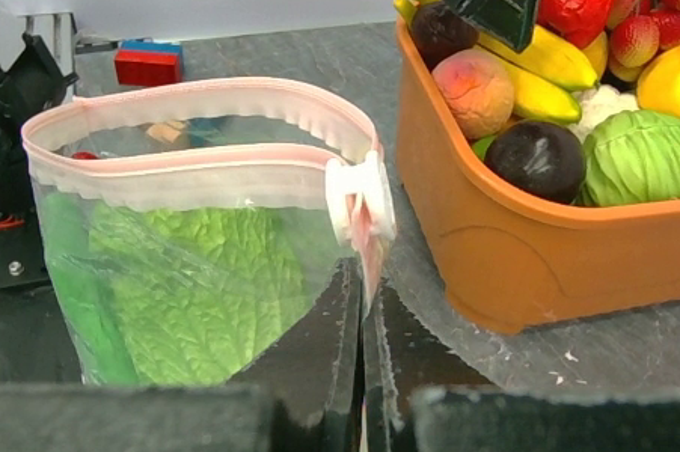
What distance is the orange tub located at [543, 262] from the robot's fingertips, in centimetres? Leave out the unit.
31.3
